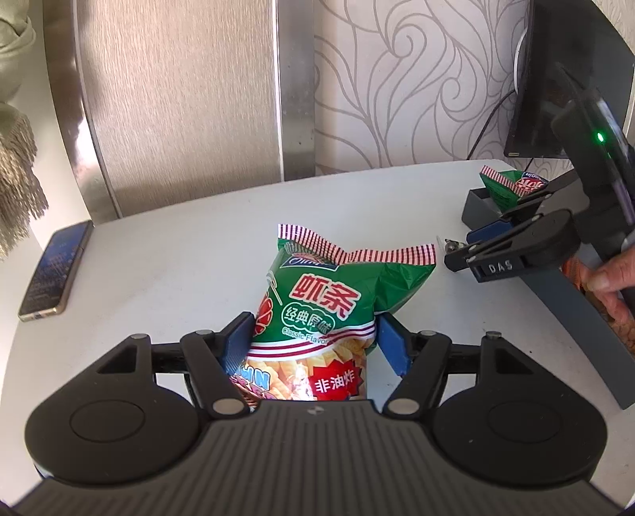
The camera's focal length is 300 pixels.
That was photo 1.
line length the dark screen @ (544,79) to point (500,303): 59 cm.
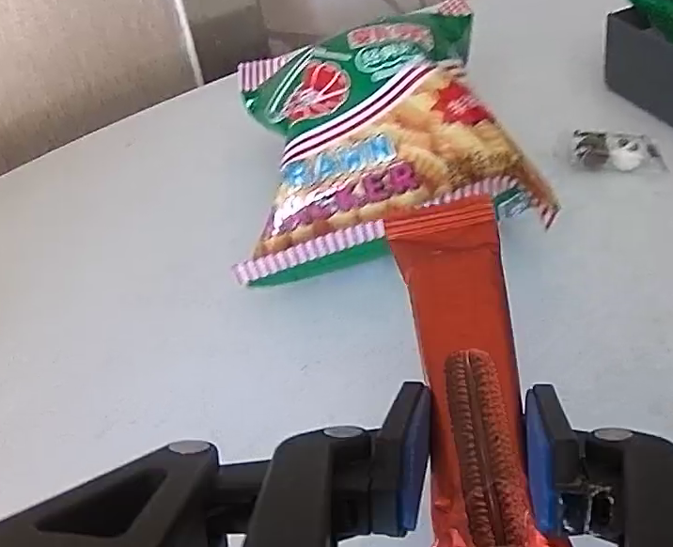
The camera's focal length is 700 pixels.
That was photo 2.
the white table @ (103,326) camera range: 28 cm.
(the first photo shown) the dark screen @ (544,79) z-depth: 44 cm.
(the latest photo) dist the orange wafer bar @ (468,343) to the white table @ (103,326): 17 cm.
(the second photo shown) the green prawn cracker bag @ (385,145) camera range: 24 cm.
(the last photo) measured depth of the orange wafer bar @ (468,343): 17 cm.
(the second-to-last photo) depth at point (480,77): 50 cm.
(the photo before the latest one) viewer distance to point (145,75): 30 cm.
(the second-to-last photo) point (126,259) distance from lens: 28 cm.
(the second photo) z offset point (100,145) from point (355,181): 16 cm.
